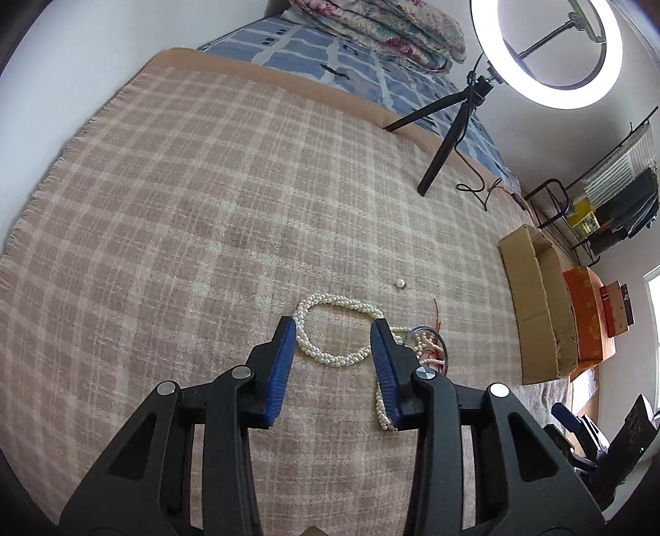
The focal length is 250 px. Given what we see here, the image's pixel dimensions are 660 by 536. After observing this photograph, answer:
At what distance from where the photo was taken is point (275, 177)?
24.5cm

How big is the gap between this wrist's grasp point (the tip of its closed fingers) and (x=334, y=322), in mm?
77

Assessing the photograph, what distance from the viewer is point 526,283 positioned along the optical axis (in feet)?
1.001

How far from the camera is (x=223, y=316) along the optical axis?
0.562 feet

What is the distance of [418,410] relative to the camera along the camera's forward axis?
0.061 metres

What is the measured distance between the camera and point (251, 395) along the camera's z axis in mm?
66

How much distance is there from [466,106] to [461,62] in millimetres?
840

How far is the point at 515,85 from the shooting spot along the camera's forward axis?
20.8 cm

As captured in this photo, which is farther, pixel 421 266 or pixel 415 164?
pixel 415 164

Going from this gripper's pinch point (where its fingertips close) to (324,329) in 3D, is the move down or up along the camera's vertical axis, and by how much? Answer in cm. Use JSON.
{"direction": "down", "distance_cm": 2.1}

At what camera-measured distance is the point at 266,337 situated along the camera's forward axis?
0.585 feet

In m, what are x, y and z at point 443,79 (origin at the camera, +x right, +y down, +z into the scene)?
(0.624, -1.002, 1.044)

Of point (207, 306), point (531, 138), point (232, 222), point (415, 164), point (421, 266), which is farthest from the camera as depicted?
point (531, 138)

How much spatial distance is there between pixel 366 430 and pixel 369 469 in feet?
0.131

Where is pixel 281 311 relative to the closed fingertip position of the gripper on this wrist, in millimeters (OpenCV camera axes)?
(-38, 5, 61)

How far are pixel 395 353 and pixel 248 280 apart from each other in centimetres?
13.8

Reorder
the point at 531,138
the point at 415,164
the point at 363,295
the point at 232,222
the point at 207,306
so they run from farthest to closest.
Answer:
1. the point at 531,138
2. the point at 415,164
3. the point at 363,295
4. the point at 232,222
5. the point at 207,306

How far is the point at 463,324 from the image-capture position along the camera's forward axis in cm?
26.4

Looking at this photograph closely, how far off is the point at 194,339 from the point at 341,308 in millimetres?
122

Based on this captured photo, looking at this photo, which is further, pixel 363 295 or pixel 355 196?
pixel 355 196

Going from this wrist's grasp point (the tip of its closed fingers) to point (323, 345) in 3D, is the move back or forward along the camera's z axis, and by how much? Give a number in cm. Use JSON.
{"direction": "forward", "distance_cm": 6.2}

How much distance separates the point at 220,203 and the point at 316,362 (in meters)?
0.158

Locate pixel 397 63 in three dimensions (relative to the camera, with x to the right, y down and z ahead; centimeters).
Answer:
(26.2, -77.7, 75.9)

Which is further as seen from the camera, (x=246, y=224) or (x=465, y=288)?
(x=465, y=288)

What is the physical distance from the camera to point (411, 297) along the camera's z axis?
0.248 meters

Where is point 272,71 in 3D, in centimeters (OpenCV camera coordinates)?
(-10.2, -32.6, 34.2)

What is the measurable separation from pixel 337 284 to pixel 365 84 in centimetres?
51.2
